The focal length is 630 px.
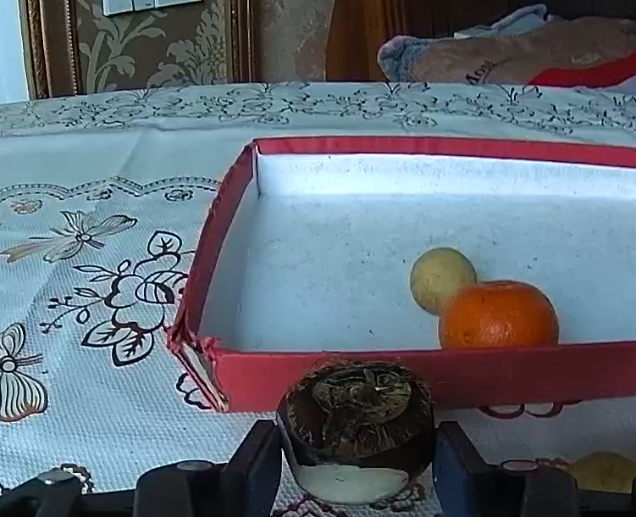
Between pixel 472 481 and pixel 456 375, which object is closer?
pixel 472 481

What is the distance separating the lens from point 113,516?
0.091 meters

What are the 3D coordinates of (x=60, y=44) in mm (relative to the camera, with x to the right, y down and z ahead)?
(-370, -306, 819)

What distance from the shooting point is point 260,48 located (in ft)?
3.803

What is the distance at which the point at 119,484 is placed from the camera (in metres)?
0.187

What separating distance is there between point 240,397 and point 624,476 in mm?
124

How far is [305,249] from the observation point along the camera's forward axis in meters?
0.318

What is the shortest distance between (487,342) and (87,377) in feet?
0.491

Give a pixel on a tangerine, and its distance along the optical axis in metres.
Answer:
[499,315], 0.211 metres

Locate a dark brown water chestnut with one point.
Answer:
[356, 430]

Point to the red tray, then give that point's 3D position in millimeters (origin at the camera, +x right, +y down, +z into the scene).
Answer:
(533, 377), at (74, 41, 208)

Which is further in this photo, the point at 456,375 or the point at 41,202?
the point at 41,202

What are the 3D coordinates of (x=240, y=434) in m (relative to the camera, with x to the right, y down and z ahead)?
(-0.026, 0.059, 0.208)

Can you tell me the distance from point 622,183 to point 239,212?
0.787 feet

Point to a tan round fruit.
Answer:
(441, 280)

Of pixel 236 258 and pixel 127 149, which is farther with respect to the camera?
pixel 127 149

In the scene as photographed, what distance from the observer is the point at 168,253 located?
31.9cm

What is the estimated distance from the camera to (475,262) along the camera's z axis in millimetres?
307

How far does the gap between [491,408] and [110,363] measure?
14.7 cm

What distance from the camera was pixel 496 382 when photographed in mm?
208

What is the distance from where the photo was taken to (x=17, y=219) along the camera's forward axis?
1.184ft
